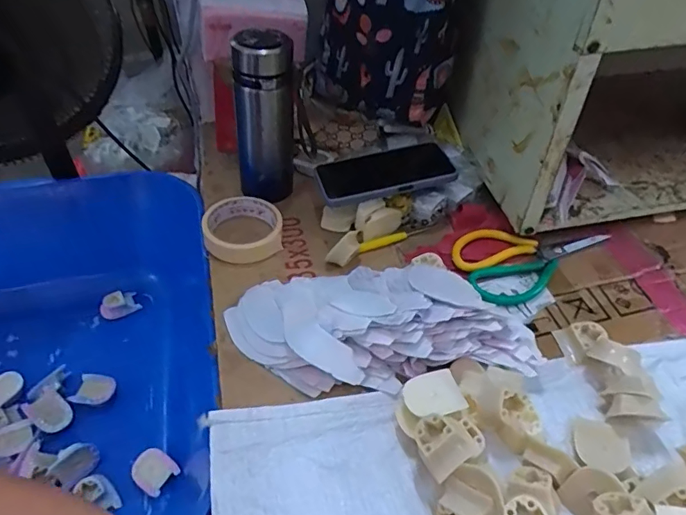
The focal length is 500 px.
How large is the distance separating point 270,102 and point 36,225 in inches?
19.44

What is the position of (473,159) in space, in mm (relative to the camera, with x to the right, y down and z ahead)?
(168, -126, 646)

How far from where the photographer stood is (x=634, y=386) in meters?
0.44

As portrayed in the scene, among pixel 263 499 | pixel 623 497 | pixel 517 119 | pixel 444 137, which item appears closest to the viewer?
pixel 623 497

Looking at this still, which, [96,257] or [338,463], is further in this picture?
[96,257]

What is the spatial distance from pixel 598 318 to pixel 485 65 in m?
0.31

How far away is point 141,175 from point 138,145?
47.9 cm

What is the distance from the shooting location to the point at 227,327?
0.51m

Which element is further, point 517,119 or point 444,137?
point 444,137

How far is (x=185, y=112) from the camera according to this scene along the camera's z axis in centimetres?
148.6

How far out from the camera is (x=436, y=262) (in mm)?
568

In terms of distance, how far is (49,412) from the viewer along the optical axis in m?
0.67

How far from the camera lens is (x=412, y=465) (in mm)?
428

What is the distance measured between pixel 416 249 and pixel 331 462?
0.28 metres

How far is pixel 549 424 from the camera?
18.01 inches

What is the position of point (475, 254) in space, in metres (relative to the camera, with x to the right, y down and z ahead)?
(0.154, -0.004, 0.584)

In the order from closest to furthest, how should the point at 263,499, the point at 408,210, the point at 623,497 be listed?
the point at 623,497, the point at 263,499, the point at 408,210

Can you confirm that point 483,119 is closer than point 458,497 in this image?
No

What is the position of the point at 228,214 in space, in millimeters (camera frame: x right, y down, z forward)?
(-142, -54, 623)

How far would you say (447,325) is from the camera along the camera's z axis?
1.505ft

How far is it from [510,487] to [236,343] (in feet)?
0.91

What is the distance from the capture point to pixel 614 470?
0.40 metres

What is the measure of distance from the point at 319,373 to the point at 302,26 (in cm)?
43.6
